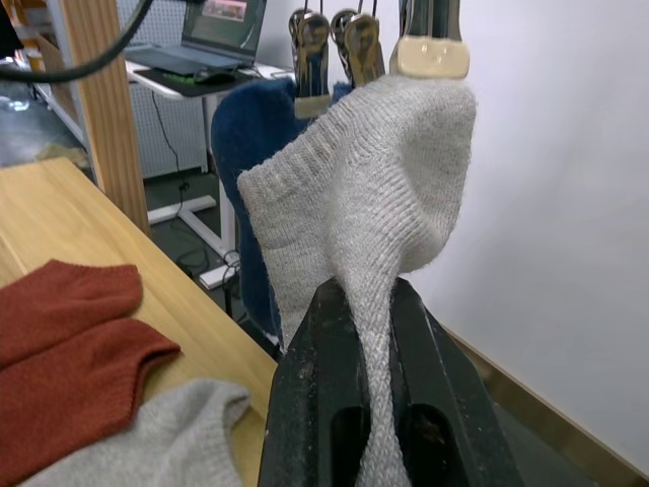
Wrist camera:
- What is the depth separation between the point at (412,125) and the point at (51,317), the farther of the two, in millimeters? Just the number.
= 195
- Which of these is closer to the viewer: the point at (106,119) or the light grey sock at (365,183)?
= light grey sock at (365,183)
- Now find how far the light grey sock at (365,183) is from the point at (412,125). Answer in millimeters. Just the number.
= 20
